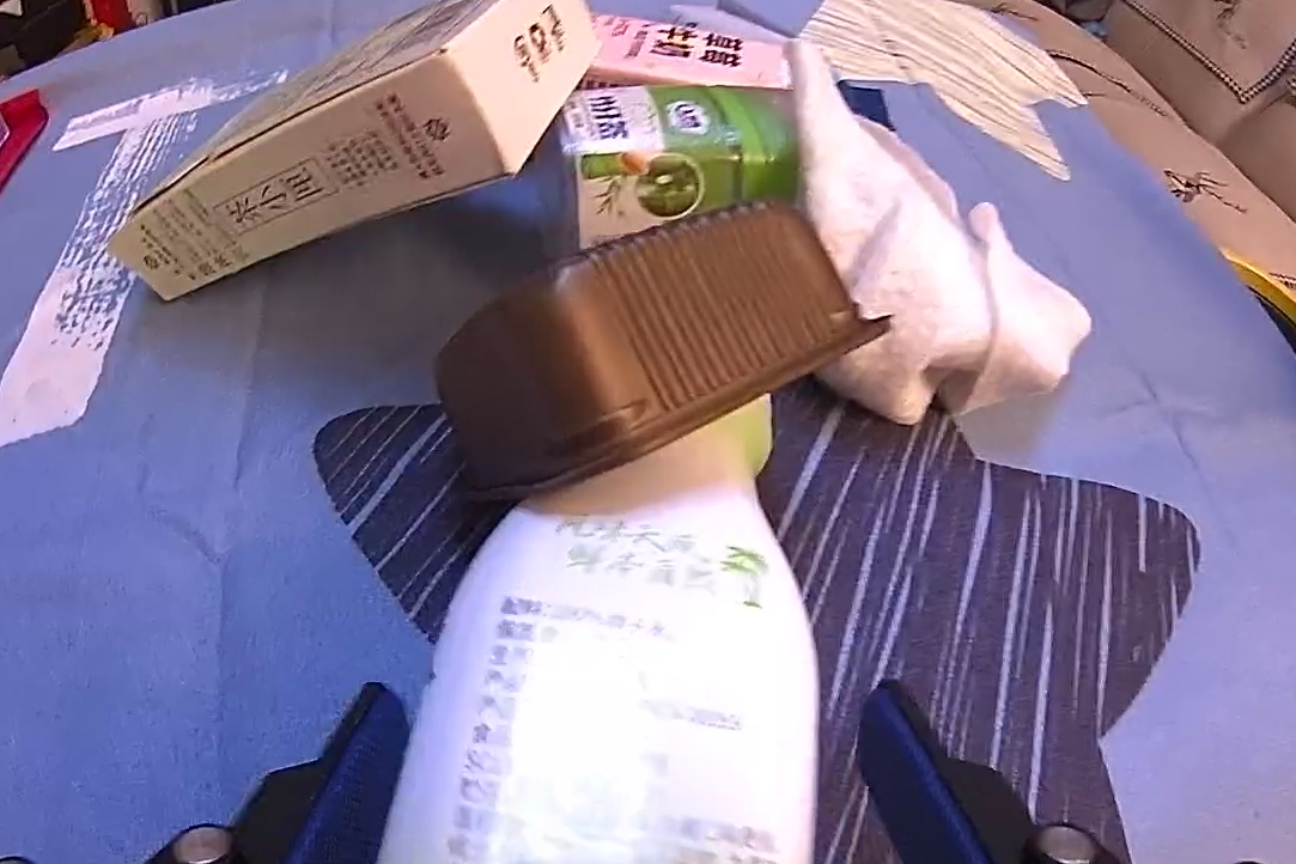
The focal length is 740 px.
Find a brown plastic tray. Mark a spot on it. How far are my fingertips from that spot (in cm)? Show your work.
Where the fingertips would meet: pixel (621, 704), depth ≈ 13.1 cm
Brown plastic tray: pixel (655, 347), depth ≈ 9.7 cm
Forward = object depth - fingertip depth = 9.7 - 13.1 = -3.4 cm
Right of the fingertips ≈ 0.5 cm
Down from the fingertips ≈ -5.7 cm
Total distance = sqrt(forward^2 + right^2 + down^2) = sqrt((-3.4)^2 + 0.5^2 + (-5.7)^2) = 6.7 cm
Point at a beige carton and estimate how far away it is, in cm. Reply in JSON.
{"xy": [353, 129], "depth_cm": 12.6}
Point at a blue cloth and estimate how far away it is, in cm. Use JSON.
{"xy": [30, 622], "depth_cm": 12.6}
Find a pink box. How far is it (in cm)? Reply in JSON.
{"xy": [691, 52], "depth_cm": 20.2}
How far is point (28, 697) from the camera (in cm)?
11.7
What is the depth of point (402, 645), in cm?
13.4
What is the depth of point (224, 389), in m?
0.164
